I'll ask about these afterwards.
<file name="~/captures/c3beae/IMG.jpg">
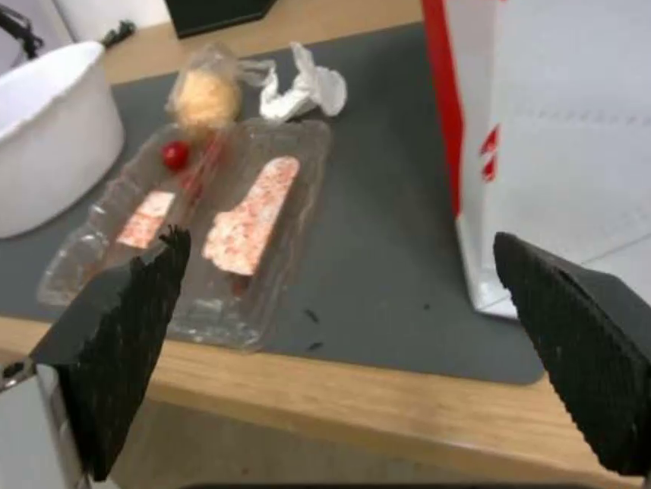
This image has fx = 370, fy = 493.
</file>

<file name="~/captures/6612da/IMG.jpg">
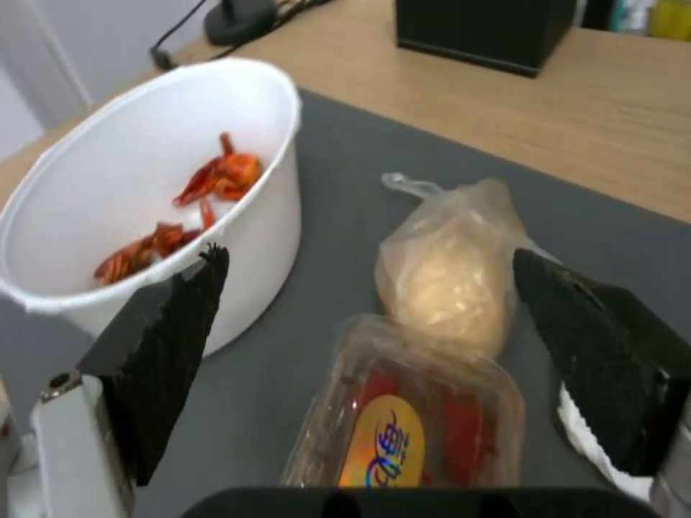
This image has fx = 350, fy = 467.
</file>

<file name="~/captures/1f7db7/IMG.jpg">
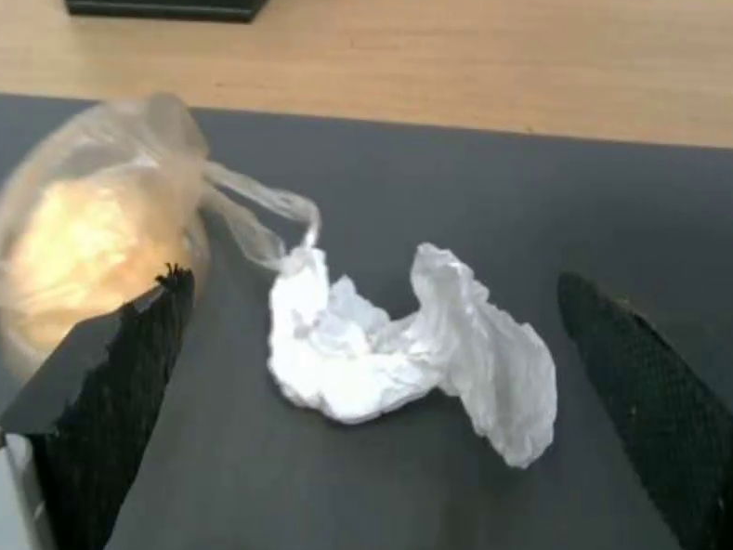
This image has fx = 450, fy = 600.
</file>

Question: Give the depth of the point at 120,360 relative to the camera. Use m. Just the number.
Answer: 0.087

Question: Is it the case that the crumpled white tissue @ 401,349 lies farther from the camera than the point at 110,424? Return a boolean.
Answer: True

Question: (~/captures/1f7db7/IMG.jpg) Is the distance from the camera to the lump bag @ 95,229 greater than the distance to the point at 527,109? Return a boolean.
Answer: False

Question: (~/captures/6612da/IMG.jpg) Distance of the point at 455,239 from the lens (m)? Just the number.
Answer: 0.213

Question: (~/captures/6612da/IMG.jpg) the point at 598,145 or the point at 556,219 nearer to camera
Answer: point at 556,219

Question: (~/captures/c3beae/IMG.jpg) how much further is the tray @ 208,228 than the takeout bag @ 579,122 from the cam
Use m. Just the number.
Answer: 0.183

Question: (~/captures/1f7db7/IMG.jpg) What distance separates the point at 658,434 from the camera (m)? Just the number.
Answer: 0.092

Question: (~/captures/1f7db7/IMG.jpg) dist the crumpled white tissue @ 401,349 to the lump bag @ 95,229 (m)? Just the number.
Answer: 0.122

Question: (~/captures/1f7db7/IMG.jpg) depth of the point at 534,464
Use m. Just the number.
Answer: 0.174

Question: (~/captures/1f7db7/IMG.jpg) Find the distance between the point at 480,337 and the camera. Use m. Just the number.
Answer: 0.161

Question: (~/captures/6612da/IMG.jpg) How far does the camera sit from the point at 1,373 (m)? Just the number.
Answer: 0.295

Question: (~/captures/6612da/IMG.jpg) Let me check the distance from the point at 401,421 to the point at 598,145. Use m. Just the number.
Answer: 0.300

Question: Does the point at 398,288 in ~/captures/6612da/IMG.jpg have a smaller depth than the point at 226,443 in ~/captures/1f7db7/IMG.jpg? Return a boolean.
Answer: False

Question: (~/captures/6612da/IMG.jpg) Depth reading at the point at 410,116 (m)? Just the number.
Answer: 0.418

